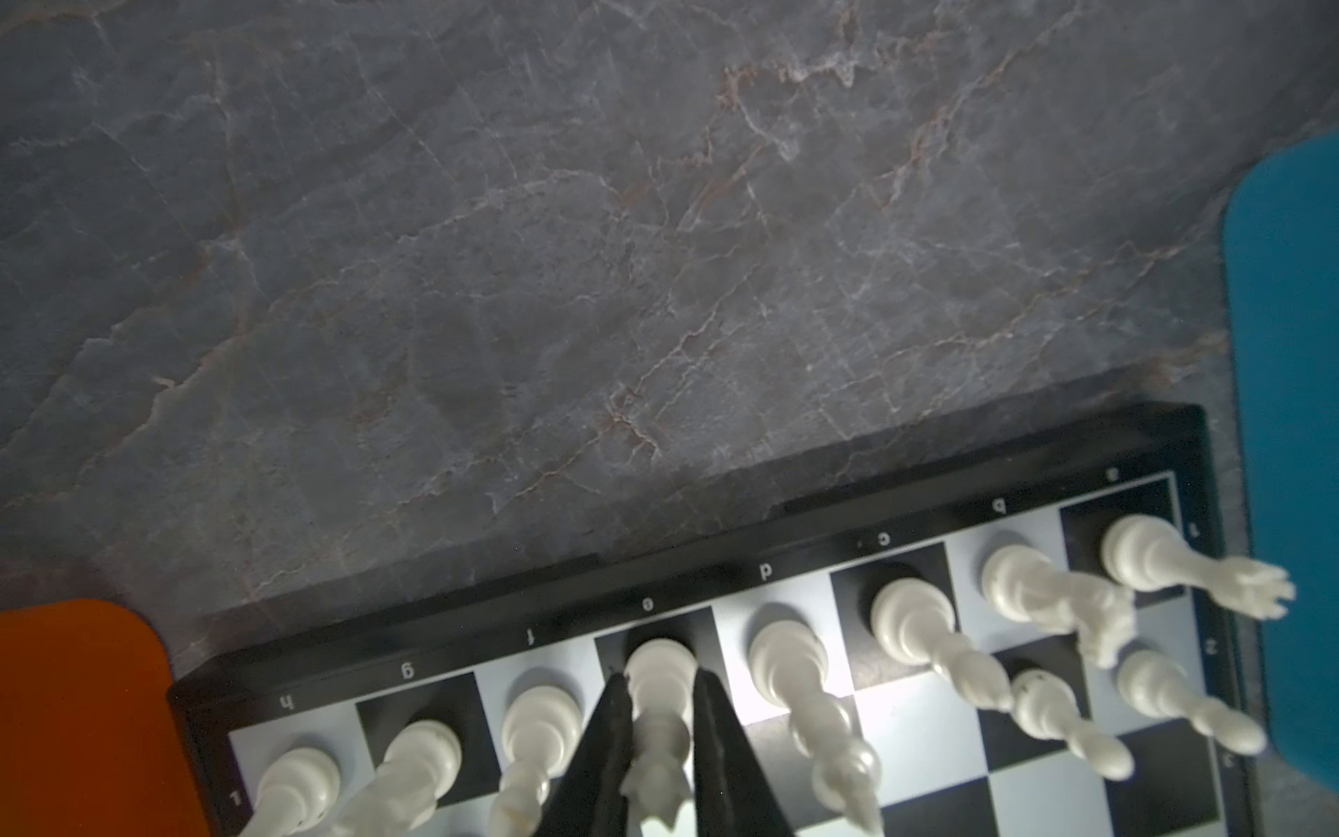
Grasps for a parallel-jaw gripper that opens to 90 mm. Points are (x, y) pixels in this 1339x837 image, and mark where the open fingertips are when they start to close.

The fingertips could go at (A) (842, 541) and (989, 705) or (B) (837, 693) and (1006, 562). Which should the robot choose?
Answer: A

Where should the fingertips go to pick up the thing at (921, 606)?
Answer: [[861, 603], [983, 645]]

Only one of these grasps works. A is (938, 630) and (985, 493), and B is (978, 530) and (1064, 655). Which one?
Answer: B

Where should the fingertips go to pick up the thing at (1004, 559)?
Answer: [[1011, 672], [1032, 500]]

